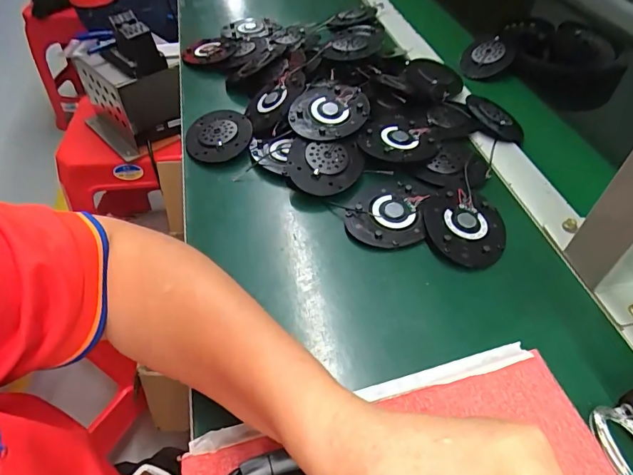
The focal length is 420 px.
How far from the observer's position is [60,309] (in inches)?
8.85

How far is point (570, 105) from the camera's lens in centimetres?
56.3

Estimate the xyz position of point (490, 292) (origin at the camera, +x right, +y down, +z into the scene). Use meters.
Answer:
(0.131, 0.042, 0.321)

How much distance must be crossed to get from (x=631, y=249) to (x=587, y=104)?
355 mm

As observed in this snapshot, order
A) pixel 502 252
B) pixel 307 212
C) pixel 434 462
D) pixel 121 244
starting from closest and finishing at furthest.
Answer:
pixel 434 462
pixel 121 244
pixel 502 252
pixel 307 212

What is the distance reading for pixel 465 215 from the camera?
1.179 ft

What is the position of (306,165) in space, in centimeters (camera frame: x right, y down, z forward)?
(-0.9, -6.6, 38.8)

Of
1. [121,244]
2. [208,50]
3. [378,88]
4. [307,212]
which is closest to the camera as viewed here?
[121,244]

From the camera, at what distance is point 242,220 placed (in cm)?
37.7

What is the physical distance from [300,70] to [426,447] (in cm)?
40.6

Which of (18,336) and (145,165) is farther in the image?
(145,165)

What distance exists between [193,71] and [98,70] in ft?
1.196

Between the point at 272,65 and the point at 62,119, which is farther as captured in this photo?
the point at 62,119

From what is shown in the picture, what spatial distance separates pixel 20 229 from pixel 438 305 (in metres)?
0.268

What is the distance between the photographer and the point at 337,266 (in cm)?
33.9

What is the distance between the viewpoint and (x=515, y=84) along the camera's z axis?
530 millimetres

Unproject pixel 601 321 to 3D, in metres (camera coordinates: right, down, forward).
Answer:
(0.206, 0.061, 0.306)

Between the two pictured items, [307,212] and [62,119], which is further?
[62,119]

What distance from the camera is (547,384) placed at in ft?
0.879

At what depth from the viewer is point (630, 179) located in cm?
27.8

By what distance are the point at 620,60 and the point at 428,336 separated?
0.476 metres

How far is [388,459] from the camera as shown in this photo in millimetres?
151

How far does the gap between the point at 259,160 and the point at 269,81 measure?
4.55 inches
